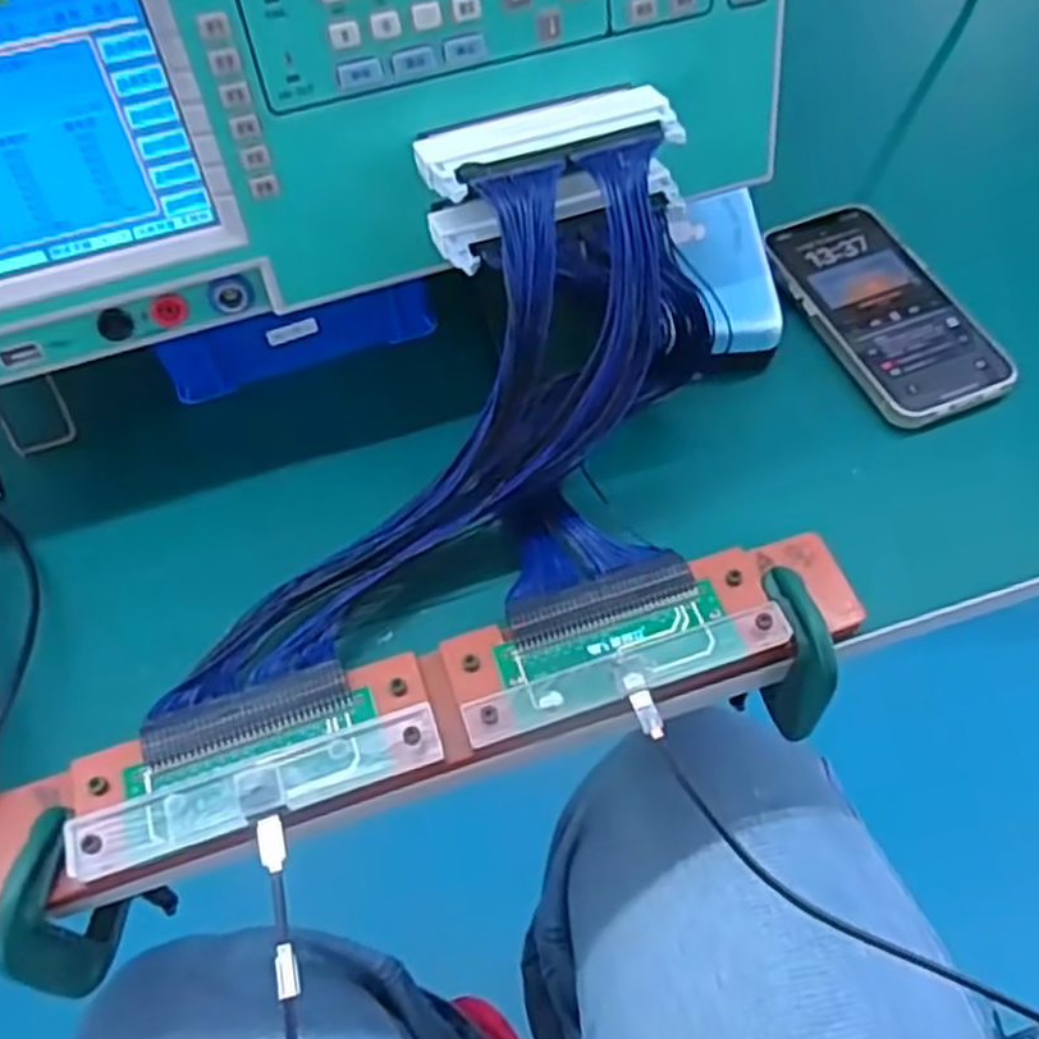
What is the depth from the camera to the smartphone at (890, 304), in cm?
50.7
